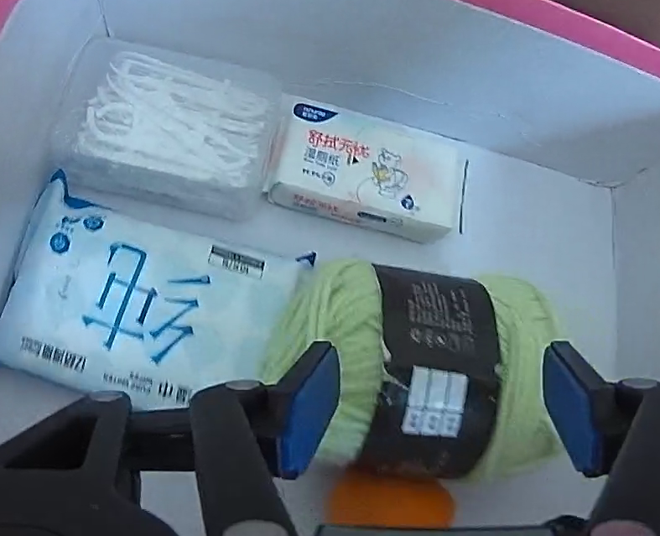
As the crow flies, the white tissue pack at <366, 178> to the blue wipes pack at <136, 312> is 110 millimetres.
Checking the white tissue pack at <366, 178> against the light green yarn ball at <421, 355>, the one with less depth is the light green yarn ball.
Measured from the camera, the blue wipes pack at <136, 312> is 228 millimetres away.
